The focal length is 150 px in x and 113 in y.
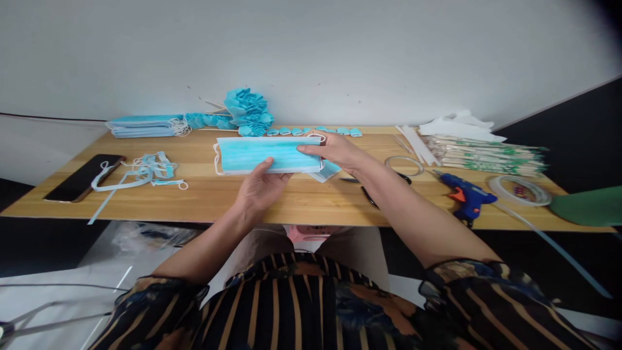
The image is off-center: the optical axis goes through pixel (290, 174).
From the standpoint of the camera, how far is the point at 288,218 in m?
0.303

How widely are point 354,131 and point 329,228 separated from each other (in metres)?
0.561

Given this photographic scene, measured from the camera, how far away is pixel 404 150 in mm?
417

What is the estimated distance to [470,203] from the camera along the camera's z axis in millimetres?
299

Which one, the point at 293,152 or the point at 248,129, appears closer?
the point at 293,152

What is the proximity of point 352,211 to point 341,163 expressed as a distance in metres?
0.150

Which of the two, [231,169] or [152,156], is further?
[152,156]

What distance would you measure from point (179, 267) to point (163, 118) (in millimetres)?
512

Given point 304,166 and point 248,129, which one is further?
point 248,129

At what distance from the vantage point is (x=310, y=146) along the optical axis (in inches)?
9.87

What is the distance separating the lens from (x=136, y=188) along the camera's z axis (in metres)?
0.349

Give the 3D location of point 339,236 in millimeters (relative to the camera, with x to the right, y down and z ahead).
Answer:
(164, 278, 513)

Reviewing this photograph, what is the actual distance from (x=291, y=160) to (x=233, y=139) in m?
0.110

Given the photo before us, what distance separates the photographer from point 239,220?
0.793 ft

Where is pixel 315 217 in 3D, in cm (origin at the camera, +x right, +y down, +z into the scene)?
(5.0, 11.4, 30.1)

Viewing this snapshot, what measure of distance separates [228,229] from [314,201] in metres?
0.175

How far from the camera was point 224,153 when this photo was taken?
0.852ft

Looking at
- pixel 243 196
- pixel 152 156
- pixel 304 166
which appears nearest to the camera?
pixel 243 196

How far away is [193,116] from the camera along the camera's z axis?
0.460 meters

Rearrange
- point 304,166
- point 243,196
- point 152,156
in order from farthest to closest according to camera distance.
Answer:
point 152,156 → point 304,166 → point 243,196

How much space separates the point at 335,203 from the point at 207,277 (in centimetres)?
28.0

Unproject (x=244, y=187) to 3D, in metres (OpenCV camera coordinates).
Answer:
(-0.076, 0.028, 0.250)

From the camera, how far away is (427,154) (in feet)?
1.316
